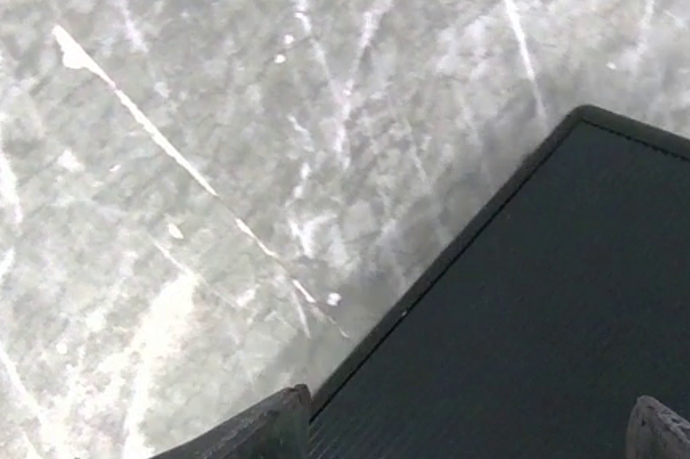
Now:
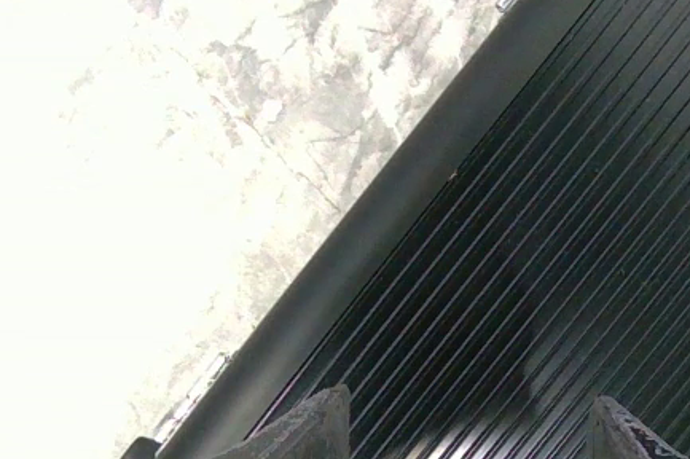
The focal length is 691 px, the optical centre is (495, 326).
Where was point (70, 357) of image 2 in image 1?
hidden
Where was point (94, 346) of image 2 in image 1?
hidden
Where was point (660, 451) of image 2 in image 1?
on the gripper
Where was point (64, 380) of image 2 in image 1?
out of view
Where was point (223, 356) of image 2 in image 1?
hidden
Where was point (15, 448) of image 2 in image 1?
out of view
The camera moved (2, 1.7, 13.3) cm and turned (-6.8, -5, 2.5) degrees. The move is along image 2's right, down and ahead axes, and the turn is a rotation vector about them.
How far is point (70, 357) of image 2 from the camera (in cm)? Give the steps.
In image 1: hidden, so can't triangulate
Depth ≈ 22.5 cm
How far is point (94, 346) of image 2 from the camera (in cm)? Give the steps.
In image 1: hidden, so can't triangulate
Depth ≈ 22.6 cm
